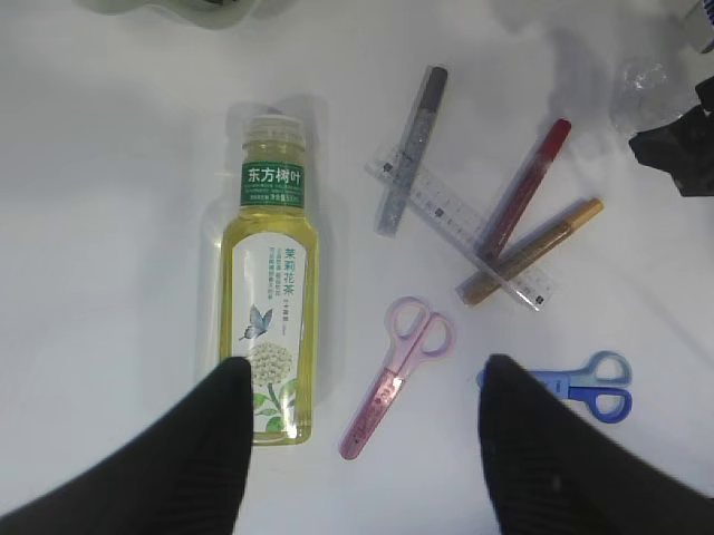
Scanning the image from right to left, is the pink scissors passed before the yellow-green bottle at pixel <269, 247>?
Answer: yes
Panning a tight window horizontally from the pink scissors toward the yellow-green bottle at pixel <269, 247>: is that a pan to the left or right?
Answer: left
